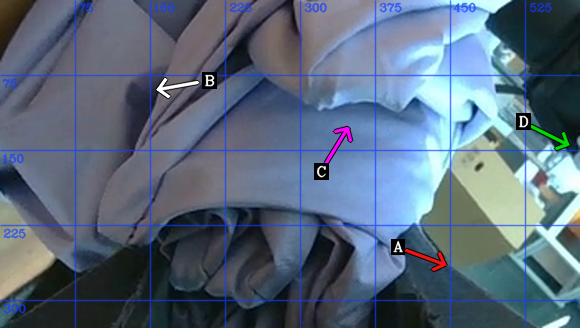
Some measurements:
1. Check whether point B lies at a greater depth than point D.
no
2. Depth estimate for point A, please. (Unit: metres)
0.107
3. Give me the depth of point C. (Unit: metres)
0.119
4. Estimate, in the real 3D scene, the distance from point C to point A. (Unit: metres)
0.028
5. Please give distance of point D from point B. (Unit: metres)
0.424
